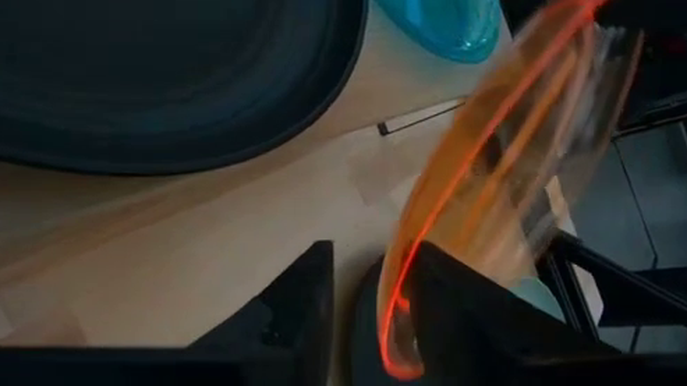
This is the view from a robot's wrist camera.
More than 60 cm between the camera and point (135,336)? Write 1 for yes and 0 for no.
0

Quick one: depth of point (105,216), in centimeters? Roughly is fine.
I'd say 25 cm.

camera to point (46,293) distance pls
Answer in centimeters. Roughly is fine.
Its depth is about 23 cm.

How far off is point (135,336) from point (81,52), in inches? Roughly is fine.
They're about 8 in apart.

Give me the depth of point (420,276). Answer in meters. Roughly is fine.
0.09 m or so.

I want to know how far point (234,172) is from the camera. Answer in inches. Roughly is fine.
About 13 in from the camera.

